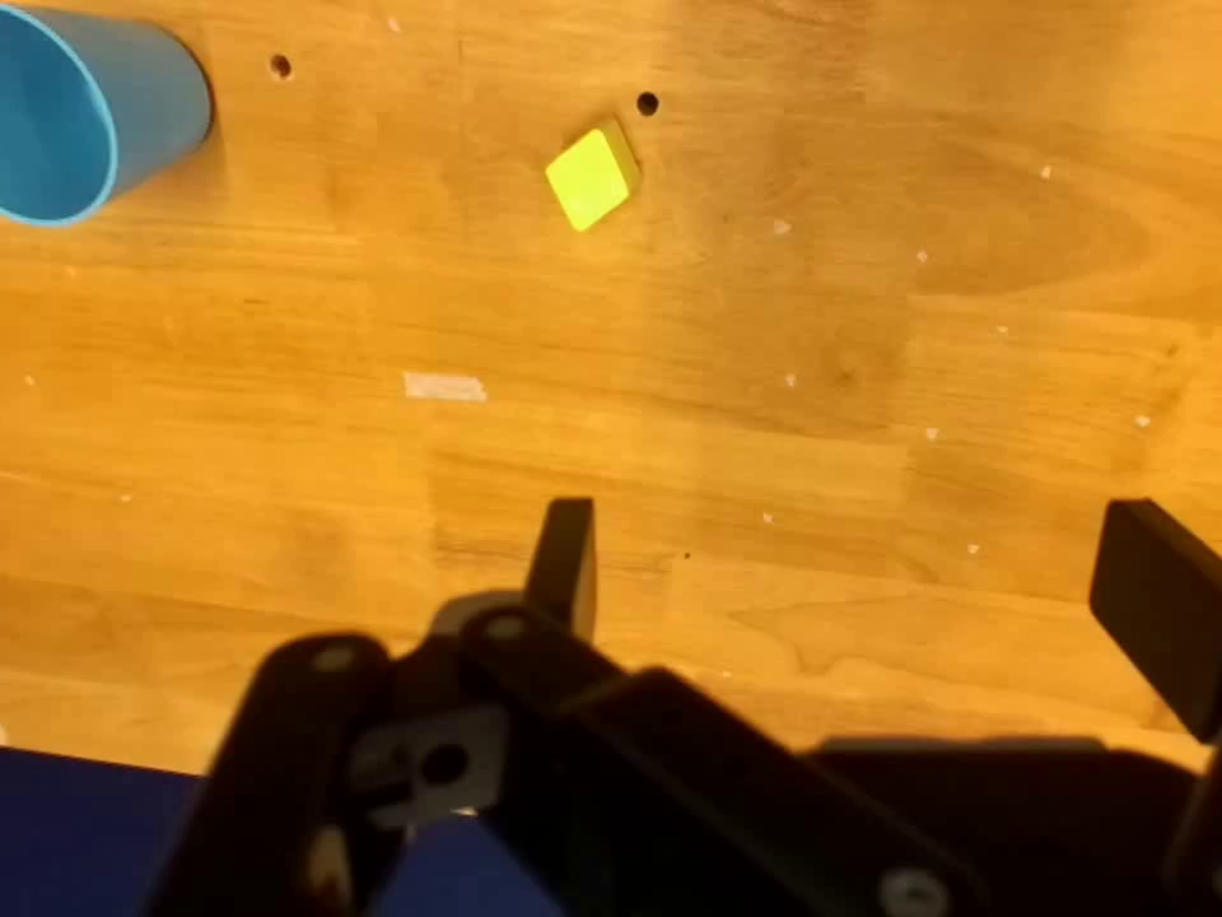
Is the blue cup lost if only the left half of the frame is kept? No
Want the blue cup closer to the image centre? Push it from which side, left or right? Left
